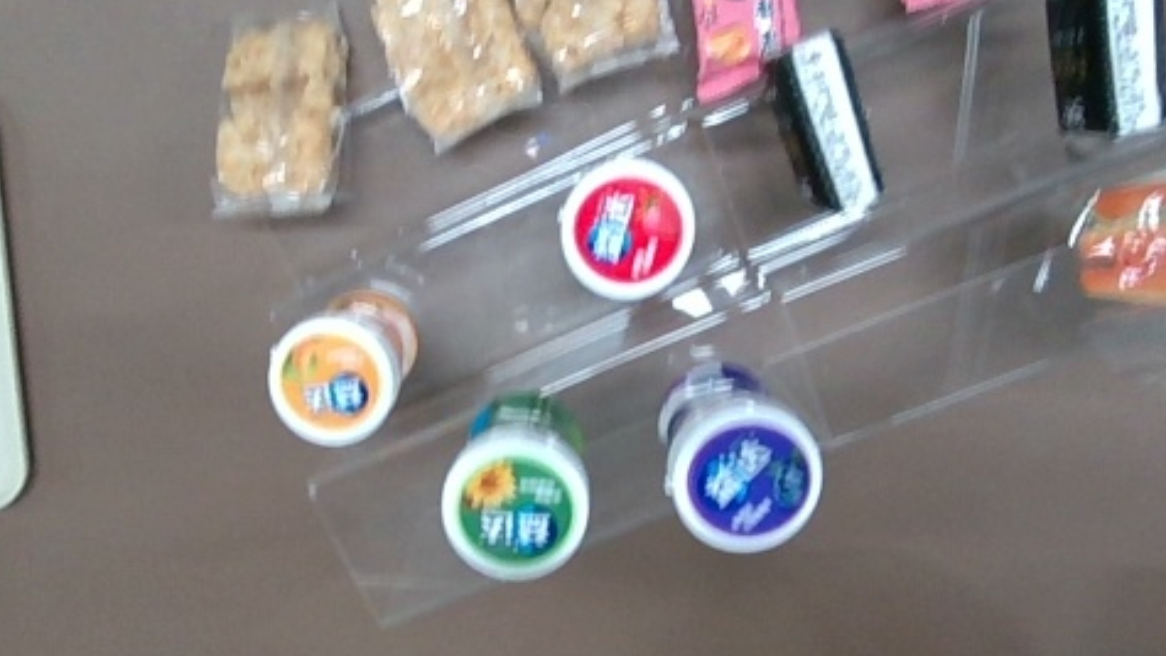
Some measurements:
the depth at the small black packet @ (818, 106)? Use metres. Reply in plain English.
Answer:
Its depth is about 0.396 m.
Determine whether the small black packet @ (818, 106) is narrower than 0.02 m. Reply YES or NO.
Answer:
NO.
